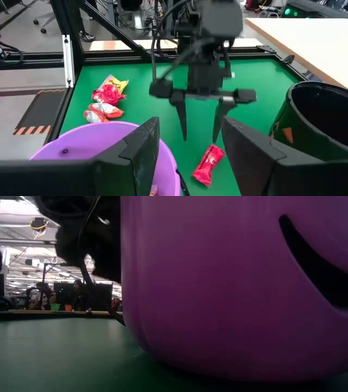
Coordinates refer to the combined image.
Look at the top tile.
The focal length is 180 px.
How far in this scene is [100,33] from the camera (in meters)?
2.394

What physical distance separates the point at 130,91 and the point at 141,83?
0.049 metres

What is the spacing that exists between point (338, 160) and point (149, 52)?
0.538 metres

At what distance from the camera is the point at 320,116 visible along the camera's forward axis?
0.384 m

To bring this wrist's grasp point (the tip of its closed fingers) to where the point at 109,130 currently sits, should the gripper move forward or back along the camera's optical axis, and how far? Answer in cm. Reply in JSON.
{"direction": "forward", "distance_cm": 14.0}

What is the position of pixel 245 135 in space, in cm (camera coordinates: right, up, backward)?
(3.3, -1.7, -7.9)

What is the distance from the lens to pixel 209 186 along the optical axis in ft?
1.050

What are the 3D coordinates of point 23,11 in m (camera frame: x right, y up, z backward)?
(-2.710, 1.547, -3.169)

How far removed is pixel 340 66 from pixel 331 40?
27.7 centimetres

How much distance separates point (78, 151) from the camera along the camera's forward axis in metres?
0.245

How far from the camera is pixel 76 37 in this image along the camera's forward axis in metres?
0.520

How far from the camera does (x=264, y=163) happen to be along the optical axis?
65 millimetres

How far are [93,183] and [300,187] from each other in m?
0.055

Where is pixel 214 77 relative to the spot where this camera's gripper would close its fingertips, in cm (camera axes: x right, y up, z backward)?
(5.7, 5.0, -18.2)

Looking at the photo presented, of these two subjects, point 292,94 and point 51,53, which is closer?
point 292,94

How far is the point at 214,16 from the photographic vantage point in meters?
0.248

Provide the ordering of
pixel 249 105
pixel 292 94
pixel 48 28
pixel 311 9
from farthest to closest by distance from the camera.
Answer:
pixel 311 9
pixel 48 28
pixel 249 105
pixel 292 94

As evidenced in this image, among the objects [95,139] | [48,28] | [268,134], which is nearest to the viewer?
[95,139]

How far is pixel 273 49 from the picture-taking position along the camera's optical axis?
764 millimetres

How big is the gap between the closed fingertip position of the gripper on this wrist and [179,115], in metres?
0.211

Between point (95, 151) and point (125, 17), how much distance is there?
3.149 meters

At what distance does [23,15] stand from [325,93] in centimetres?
425.1

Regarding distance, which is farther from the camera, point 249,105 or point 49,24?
point 49,24

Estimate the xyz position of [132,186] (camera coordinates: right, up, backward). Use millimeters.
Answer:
(-15, -33, -65)

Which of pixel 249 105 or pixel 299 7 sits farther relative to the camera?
pixel 299 7

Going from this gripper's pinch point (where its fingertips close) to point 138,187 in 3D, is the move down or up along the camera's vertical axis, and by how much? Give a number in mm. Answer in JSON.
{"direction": "down", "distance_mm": 18}

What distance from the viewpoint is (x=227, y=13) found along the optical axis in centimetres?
24.8
